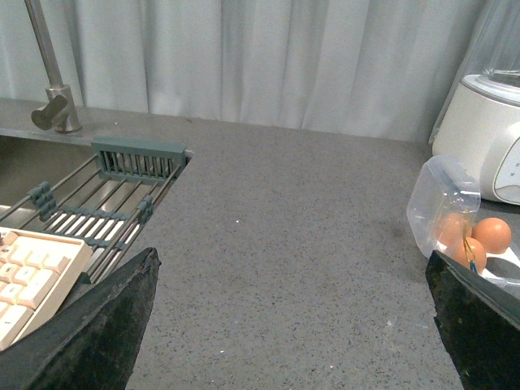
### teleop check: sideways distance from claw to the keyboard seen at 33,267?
left: 0.232 m

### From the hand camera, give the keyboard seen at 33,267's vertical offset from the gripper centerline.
down: 0.148 m

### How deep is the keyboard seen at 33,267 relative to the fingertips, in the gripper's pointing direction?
0.161 m

